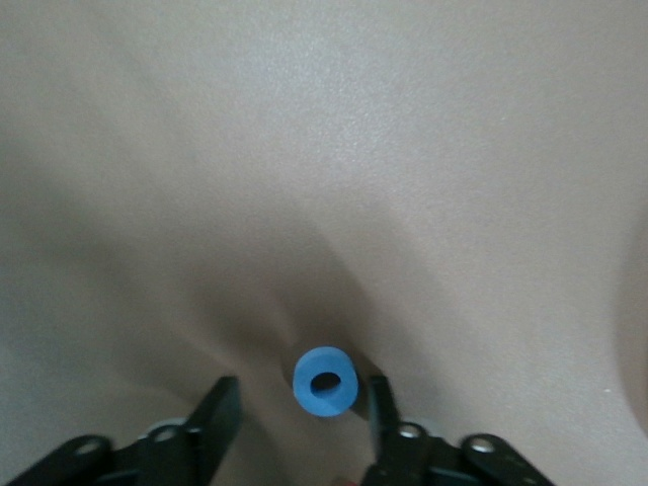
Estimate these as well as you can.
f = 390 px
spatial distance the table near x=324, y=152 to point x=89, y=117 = 0.083 m.
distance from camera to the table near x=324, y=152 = 0.139 m.
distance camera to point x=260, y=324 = 0.148 m.
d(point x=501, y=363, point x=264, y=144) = 0.122 m.
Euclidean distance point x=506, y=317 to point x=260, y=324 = 0.093 m.
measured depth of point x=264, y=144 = 0.139 m.
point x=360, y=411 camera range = 0.153 m.
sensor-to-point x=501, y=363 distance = 0.151 m.
